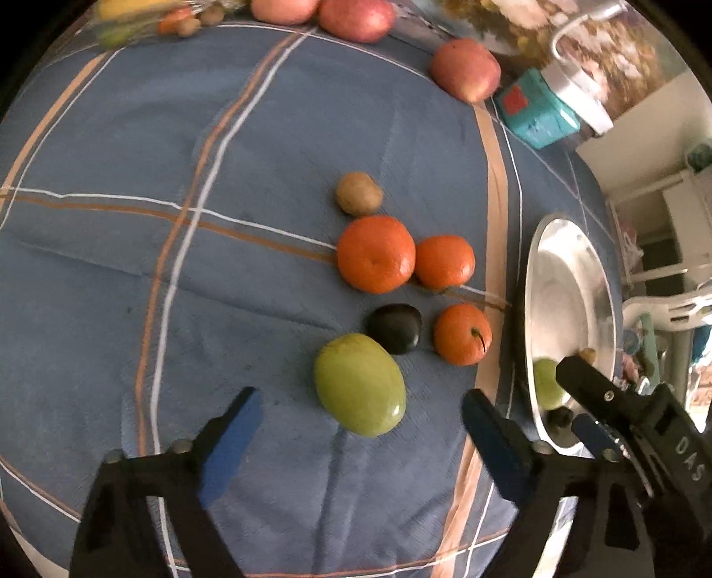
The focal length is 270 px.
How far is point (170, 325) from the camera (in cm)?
11.2
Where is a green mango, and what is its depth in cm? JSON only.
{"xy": [359, 385], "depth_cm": 11.3}
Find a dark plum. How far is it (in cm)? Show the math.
Location: (394, 328)
Edges: (375, 309), (418, 343)
Size in pixels = √((418 − 375)² + (343 − 309)²) = 55 px
Actual size ≈ 2.8 cm
Depth = focal length × actual size / size in pixels = 270 × 2.8 / 55 = 13.7 cm
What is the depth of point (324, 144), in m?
0.151
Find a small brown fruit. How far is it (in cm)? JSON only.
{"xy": [359, 194], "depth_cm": 13.6}
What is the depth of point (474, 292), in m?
0.180
